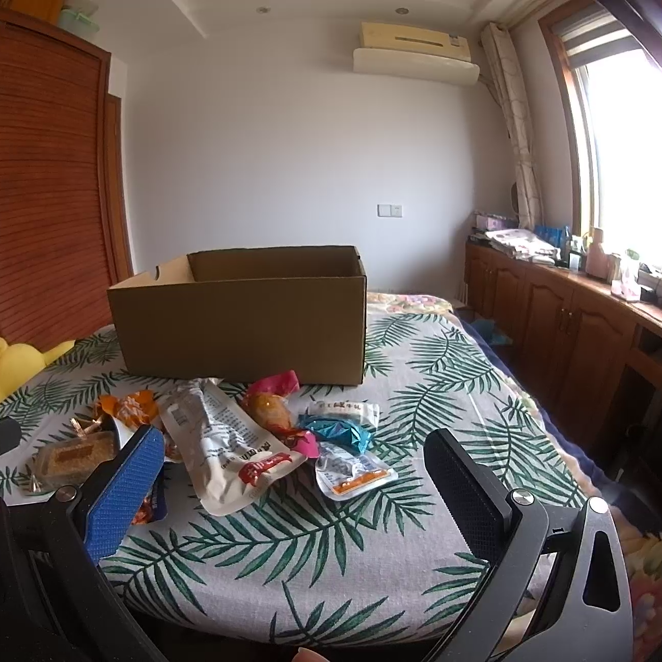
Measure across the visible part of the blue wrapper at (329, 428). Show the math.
Real size ≈ 6.1 cm
Opposite edges: (300, 418), (369, 442)
Size in pixels = √((369 - 300)² + (442 - 418)²) = 73 px
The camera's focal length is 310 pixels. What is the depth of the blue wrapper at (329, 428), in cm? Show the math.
Depth = focal length · real size / size in pixels = 310 · 6.1 / 73 = 25.9 cm
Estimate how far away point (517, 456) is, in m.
0.21
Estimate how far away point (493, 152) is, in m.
1.64
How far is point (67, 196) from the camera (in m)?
0.87
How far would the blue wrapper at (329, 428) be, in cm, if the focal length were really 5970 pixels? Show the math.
Depth = focal length · real size / size in pixels = 5970 · 6.1 / 73 = 498.9 cm
